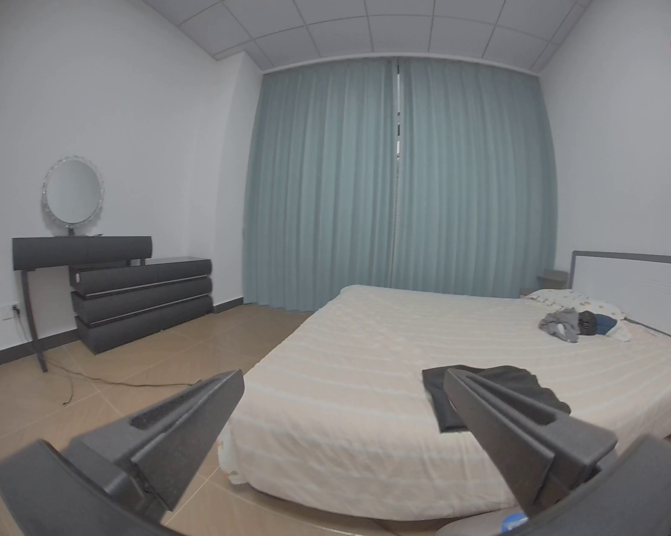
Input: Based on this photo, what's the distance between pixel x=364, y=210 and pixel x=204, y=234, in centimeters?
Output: 157.9 cm
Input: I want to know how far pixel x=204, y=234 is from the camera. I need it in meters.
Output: 1.953 m
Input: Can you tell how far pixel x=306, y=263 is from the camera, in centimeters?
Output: 221.6 cm
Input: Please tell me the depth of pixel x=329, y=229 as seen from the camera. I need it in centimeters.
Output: 213.2 cm
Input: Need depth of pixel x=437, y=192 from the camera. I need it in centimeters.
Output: 186.0 cm
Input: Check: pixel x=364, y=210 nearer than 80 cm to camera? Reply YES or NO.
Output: NO
